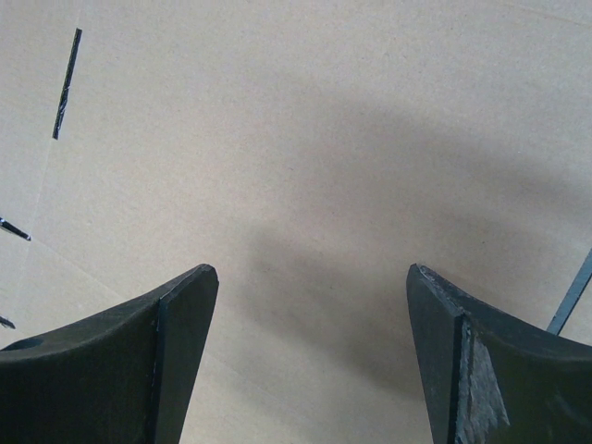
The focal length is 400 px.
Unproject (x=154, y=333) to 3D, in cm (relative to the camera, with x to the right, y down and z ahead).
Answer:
(-3.4, 2.7, 10.0)

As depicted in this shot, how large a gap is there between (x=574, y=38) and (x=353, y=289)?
4.64 inches

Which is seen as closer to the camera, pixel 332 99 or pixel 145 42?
pixel 332 99

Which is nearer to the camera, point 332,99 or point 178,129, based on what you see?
point 332,99

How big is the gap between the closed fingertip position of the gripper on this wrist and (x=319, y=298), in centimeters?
2.5

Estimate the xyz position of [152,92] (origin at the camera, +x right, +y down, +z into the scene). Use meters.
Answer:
(-0.069, -0.063, 0.201)

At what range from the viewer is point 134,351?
0.292 feet

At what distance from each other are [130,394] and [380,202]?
0.11 meters

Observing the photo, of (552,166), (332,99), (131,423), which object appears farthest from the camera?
(332,99)

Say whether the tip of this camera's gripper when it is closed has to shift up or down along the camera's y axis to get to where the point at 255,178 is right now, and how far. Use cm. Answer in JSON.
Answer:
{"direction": "up", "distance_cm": 3.8}

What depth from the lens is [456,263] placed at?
0.14 m

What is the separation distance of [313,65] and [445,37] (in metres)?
0.05

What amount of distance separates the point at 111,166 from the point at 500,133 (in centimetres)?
18.6

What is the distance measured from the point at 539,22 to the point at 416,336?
0.372 feet

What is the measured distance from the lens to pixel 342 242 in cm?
16.4

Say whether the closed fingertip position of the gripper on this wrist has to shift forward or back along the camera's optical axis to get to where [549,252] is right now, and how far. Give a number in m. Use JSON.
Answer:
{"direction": "back", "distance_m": 0.019}

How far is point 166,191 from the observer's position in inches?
7.94

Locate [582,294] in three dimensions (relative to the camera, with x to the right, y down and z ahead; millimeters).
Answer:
(97, 25, 127)

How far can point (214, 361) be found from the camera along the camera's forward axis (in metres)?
0.20

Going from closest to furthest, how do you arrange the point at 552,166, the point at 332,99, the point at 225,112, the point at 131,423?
the point at 131,423
the point at 552,166
the point at 332,99
the point at 225,112

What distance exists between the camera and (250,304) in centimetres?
18.5

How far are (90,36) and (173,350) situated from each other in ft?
0.60

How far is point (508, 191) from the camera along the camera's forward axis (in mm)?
135

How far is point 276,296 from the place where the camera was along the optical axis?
0.18 m

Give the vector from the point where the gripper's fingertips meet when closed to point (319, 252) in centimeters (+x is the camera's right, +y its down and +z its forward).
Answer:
(0.5, -0.7, 1.9)

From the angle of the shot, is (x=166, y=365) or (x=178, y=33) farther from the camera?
(x=178, y=33)

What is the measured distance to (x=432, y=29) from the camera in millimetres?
143
